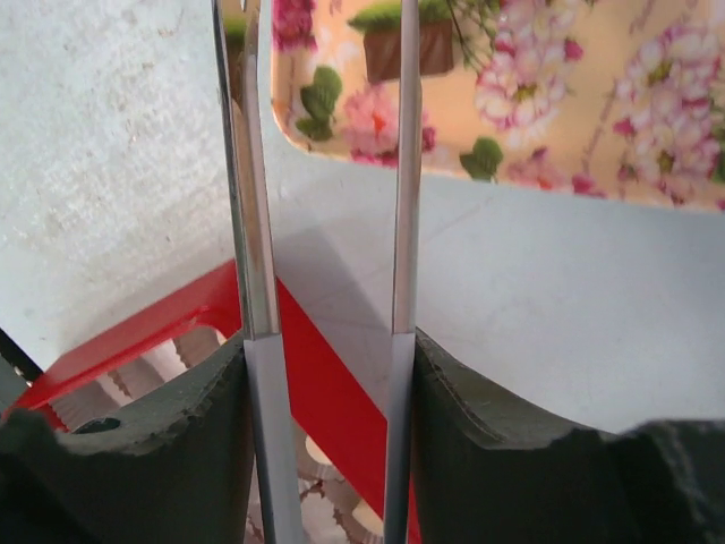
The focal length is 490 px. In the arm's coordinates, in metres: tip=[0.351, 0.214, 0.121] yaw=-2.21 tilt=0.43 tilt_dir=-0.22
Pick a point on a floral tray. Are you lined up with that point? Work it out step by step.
Floral tray: at (629, 101)
Spot straight below the gripper: (329, 331)
Error right in the picture ≈ 0.107 m
Error up in the picture ≈ 0.051 m
Picture right, in the arm's axes = (cos(yaw), sin(yaw)) = (cos(-2.21), sin(-2.21)) = (-0.597, -0.803)
Picture up, in the arm's axes = (-sin(yaw), cos(yaw)) = (0.803, -0.597)
Move = error right × picture right + error up × picture up = 0.107 × (-0.597, -0.803) + 0.051 × (0.803, -0.597) = (-0.023, -0.116) m
Target = tip + move = (0.351, 0.214) + (-0.023, -0.116) = (0.328, 0.098) m
Distance to move = √((-0.023)² + (-0.116)²) = 0.118 m
Lined up (within 0.02 m)? 0.118 ≥ 0.02, so no
